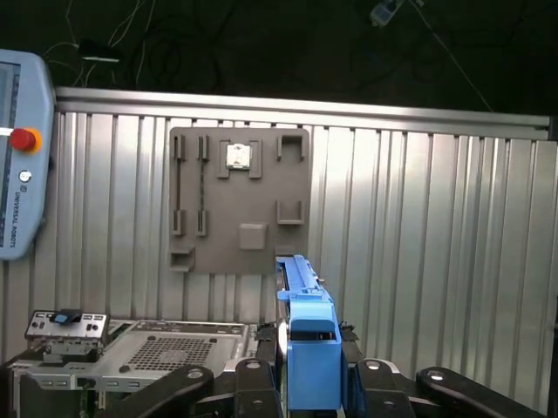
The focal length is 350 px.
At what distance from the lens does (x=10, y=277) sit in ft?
1.697

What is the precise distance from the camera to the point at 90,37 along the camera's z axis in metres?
1.319

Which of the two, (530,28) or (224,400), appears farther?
(530,28)

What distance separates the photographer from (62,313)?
0.389 metres

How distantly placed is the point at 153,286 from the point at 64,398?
0.189 metres

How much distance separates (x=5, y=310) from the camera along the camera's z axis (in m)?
0.521

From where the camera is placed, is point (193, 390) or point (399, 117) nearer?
point (193, 390)

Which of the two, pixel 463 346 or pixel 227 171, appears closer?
pixel 227 171

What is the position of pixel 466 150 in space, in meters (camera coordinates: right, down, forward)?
(0.282, -0.095, 0.514)

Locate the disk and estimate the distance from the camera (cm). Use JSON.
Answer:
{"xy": [304, 300], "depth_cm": 15.0}

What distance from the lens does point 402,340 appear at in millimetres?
526

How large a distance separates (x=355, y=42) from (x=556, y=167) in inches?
39.21

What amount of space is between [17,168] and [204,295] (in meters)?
0.316

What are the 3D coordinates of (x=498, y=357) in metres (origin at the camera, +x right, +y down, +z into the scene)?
(0.342, 0.225, 0.531)

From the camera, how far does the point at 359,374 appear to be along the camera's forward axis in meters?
0.105

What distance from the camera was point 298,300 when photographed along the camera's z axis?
15.0 cm

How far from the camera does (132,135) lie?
50.8 centimetres

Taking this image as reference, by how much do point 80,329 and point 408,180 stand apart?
47.6 cm
